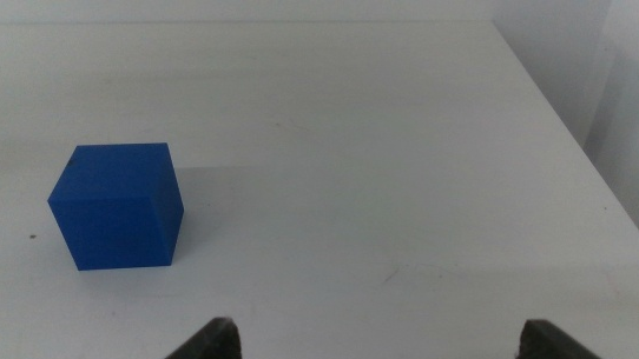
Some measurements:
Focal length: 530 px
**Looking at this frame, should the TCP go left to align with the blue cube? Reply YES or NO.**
YES

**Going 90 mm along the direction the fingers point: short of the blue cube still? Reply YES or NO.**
YES

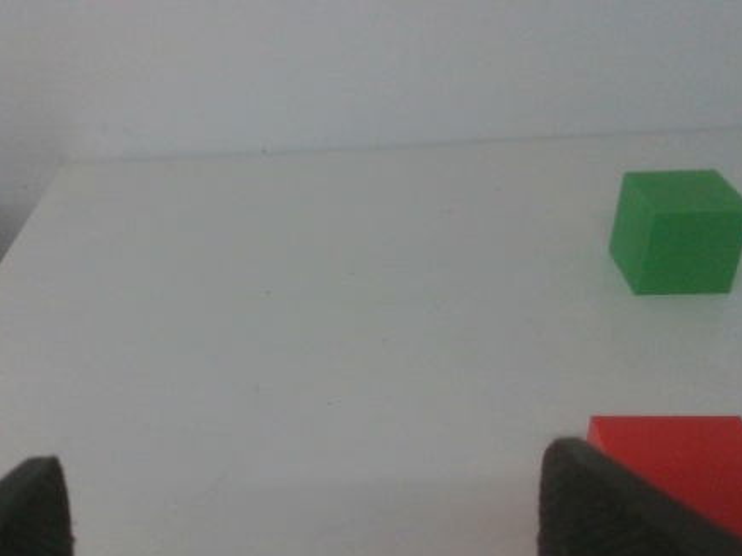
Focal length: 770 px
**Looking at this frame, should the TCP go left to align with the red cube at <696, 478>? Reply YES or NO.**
NO

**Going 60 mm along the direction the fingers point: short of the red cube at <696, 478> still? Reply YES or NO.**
YES

